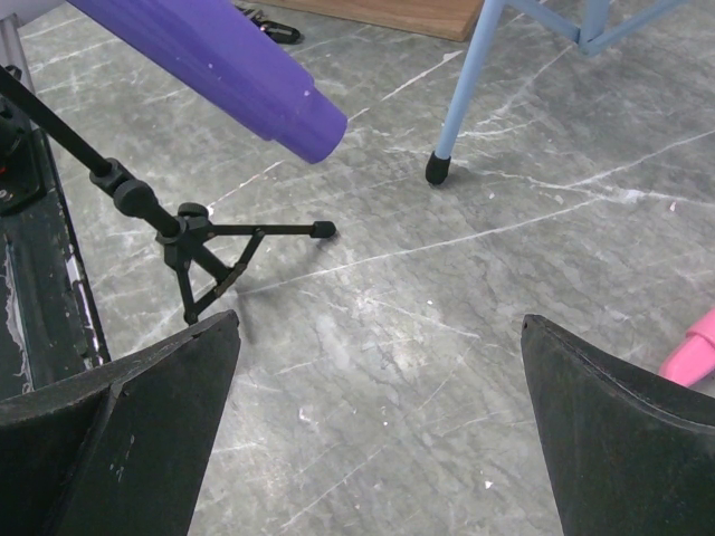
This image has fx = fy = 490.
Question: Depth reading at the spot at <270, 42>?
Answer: 181 mm

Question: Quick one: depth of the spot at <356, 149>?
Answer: 465 mm

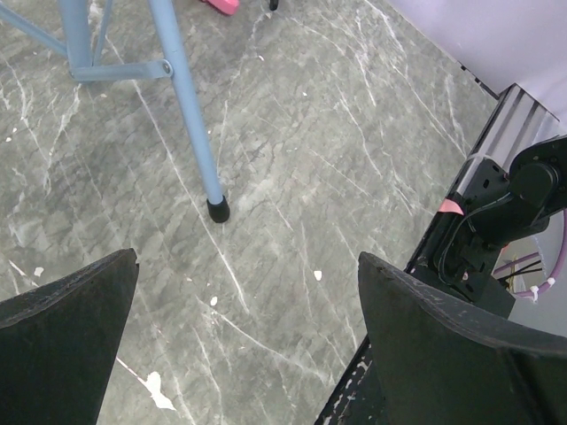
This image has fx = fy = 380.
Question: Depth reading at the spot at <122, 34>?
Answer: 398 mm

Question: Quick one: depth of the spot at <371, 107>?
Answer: 493 mm

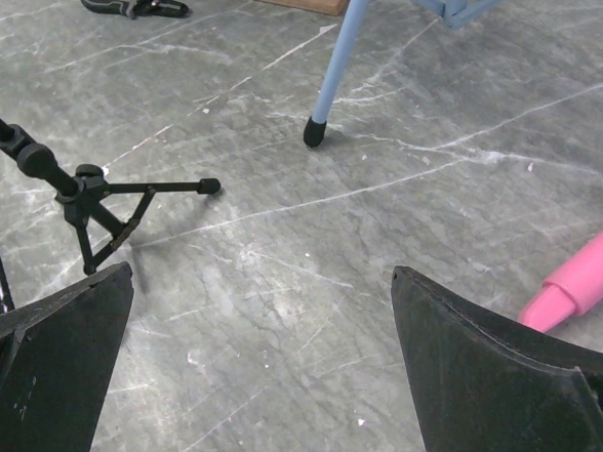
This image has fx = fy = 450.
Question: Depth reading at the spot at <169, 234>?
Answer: 408 mm

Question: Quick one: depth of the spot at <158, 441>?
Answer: 330 mm

